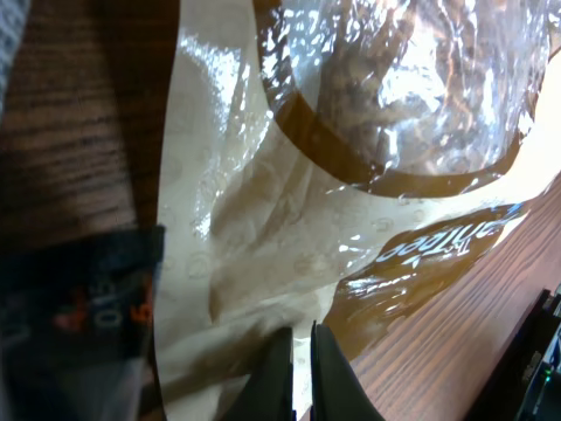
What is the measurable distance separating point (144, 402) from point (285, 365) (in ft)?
0.09

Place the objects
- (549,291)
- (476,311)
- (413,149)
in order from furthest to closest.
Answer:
(549,291), (476,311), (413,149)

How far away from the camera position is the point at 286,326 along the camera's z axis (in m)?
0.09

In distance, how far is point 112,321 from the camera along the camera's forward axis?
0.205ft

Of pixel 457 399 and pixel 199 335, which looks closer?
pixel 199 335

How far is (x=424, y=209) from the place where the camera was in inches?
4.91

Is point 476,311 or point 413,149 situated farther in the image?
point 476,311

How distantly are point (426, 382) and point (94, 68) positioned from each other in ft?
0.68

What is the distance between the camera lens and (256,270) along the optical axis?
0.257ft

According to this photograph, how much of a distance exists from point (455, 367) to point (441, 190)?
15.3 centimetres

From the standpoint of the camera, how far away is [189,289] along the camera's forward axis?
69 mm

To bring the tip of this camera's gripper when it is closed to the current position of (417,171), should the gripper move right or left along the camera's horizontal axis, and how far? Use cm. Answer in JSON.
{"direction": "right", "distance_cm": 3.8}

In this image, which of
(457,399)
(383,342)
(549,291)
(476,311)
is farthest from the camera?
(549,291)

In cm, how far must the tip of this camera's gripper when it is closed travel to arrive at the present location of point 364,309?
3.3

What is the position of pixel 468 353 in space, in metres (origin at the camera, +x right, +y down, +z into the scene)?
(0.124, 0.095, 0.243)

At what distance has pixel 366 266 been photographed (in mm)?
110

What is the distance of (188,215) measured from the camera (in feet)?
0.21

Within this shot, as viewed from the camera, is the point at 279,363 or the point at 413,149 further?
the point at 413,149

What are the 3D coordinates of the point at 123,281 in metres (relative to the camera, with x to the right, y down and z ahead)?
(-0.025, 0.011, 0.062)

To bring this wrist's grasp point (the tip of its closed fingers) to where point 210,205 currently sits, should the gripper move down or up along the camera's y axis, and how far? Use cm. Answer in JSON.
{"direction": "up", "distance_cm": 3.5}

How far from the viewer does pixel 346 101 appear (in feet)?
0.28

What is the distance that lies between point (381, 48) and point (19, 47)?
7.0cm

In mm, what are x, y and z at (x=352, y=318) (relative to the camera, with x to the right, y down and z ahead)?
(23, 34, 117)

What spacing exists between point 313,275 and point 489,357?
282 millimetres

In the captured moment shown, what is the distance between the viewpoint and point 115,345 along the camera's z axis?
63 millimetres

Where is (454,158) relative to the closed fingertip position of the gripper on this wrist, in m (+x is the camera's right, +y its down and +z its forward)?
(0.056, -0.052, 0.034)

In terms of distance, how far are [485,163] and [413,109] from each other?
71 millimetres
